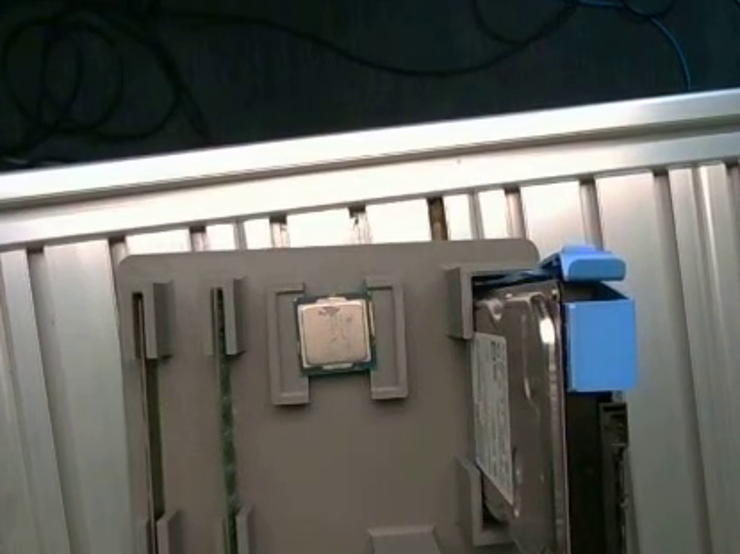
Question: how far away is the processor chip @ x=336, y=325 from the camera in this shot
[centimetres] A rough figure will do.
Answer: 33

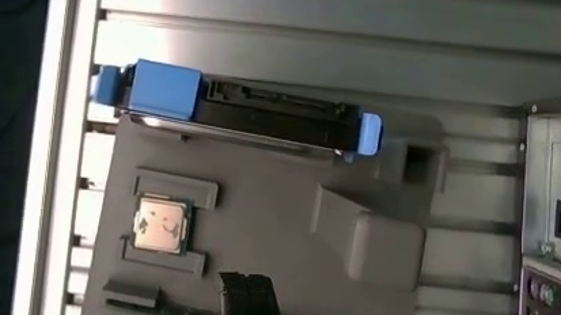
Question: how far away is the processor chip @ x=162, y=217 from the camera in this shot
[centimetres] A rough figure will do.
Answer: 35

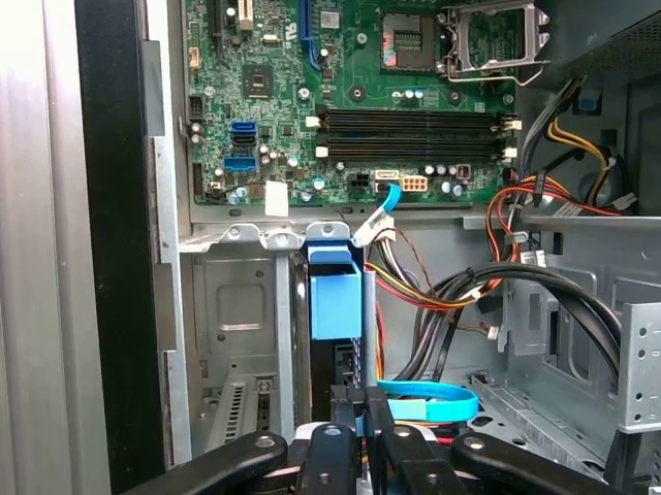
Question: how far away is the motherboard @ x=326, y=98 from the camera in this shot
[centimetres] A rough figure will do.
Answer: 30

